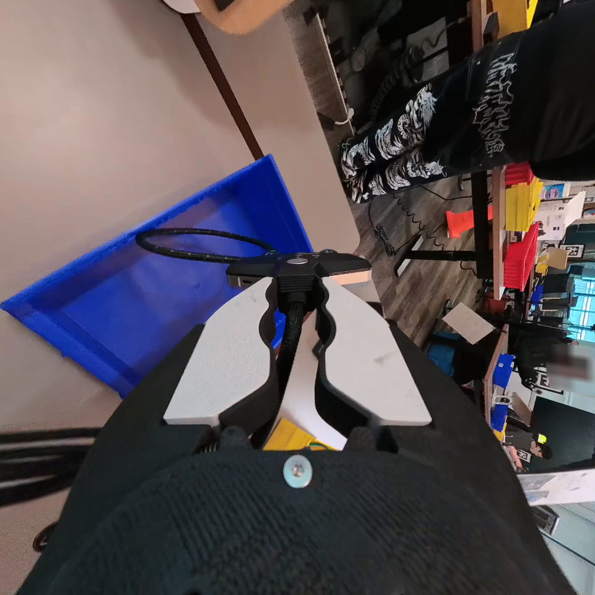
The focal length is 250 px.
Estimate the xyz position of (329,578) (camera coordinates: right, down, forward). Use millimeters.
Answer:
(5, 43, 38)

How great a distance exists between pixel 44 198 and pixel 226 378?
318 millimetres

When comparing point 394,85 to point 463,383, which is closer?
point 394,85

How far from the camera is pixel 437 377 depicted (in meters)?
0.074

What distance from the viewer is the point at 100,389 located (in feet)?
1.003

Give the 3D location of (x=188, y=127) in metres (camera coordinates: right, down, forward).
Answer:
(-0.144, -0.223, 0.328)

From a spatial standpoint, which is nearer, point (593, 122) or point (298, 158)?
point (298, 158)

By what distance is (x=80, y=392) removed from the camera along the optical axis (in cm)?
29.3

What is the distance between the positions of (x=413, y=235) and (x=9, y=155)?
8.589 ft

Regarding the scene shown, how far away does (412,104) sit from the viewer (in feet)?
3.593

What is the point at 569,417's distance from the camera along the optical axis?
4513 millimetres

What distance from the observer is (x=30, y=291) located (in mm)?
189

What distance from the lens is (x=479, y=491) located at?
0.166 ft

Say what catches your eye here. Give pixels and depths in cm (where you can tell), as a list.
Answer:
- blue bin [135,306]: 31.7 cm
- braided black hdmi cable [291,335]
- small black switch [299,265]: 15.0 cm

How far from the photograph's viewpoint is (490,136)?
928 mm

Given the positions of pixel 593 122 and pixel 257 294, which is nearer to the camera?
pixel 257 294

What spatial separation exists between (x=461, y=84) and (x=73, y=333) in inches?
53.53

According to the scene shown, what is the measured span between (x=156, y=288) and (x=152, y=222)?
0.124m
